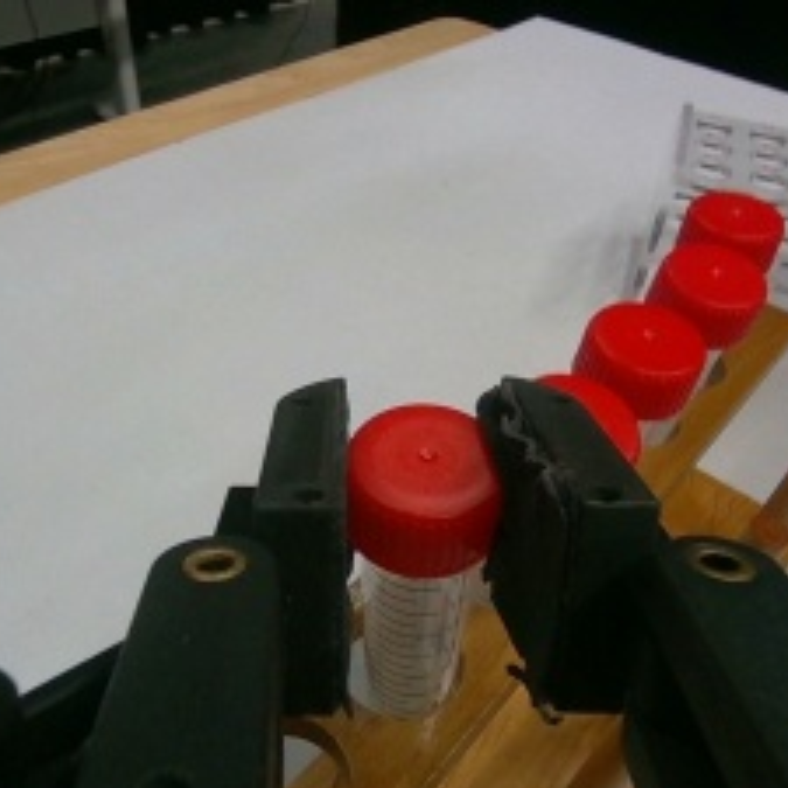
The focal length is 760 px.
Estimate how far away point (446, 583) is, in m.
0.09
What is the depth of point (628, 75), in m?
0.59
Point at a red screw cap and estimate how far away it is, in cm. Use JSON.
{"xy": [709, 288], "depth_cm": 14.6}
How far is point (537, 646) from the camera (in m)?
0.08
